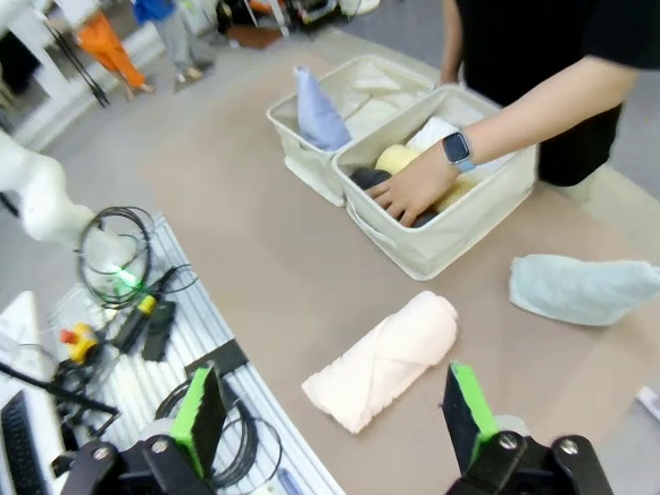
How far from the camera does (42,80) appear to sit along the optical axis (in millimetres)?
3118

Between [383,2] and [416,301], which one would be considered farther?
[383,2]

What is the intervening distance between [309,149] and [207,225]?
0.291m

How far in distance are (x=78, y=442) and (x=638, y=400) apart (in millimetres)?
1768

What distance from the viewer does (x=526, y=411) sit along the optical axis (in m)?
0.491

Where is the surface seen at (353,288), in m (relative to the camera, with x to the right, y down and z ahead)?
(0.039, 0.068, 0.673)

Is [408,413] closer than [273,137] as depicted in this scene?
Yes

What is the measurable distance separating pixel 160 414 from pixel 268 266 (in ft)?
1.291

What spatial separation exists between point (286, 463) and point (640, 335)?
635mm

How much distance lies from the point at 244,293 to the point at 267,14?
340.7cm

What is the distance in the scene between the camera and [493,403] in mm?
511

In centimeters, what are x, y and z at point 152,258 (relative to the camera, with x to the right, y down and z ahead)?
(-47.9, 2.8, 104.6)

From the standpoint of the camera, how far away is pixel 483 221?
619mm

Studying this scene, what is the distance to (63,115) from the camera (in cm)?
348.4

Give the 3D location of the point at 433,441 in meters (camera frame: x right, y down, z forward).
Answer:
(0.140, 0.264, 0.508)

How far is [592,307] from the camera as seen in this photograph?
464 millimetres

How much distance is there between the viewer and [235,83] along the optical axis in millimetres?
2887

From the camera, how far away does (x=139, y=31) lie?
3.488 m

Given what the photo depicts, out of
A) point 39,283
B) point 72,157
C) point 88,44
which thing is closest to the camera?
point 39,283

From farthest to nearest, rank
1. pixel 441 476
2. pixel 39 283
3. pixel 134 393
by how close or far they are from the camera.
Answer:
1. pixel 39 283
2. pixel 134 393
3. pixel 441 476

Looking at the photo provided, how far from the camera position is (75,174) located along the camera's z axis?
296.3 cm

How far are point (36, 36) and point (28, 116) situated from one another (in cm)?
82.8
